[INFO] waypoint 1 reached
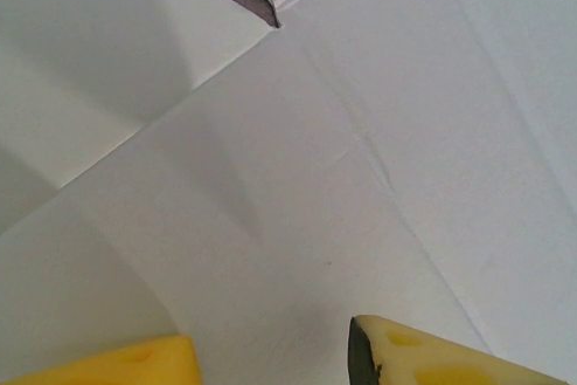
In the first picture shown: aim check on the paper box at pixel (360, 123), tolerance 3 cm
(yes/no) No.
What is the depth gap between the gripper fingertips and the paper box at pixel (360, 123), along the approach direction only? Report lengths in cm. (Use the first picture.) 2.5 cm.
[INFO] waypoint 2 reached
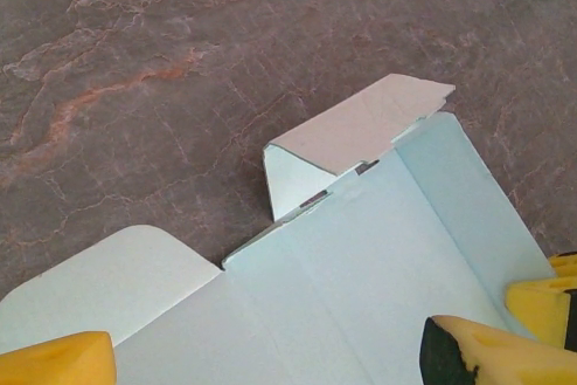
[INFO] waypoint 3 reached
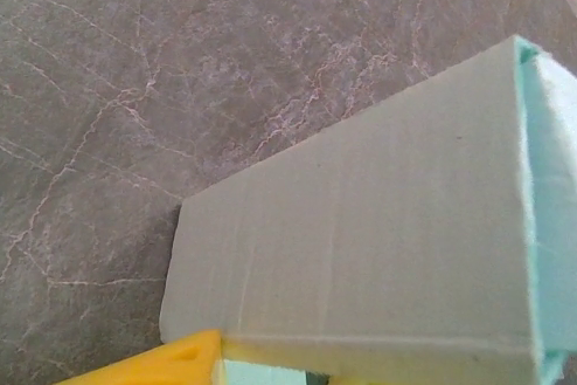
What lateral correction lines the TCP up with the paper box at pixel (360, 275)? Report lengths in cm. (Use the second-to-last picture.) Right by 4.9 cm.
